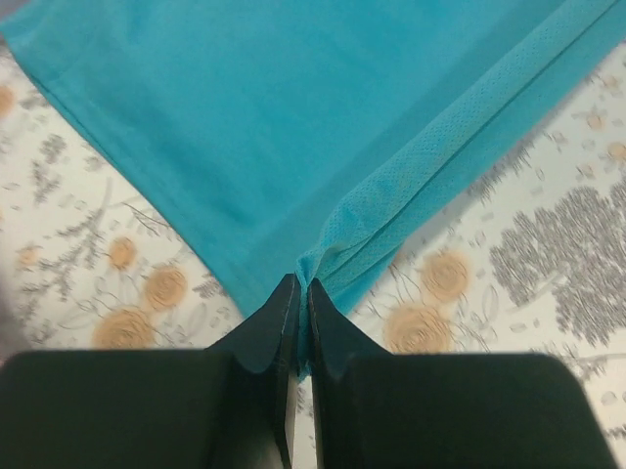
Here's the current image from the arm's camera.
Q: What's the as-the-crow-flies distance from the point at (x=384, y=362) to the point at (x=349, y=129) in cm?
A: 23.4
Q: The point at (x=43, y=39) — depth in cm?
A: 28.8
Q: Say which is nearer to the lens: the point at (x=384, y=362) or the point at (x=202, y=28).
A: point at (x=384, y=362)
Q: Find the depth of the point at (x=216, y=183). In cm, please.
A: 25.2
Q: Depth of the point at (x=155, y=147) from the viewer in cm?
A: 26.3
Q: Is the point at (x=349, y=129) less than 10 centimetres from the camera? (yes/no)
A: No
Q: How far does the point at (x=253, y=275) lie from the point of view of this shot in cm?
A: 23.8
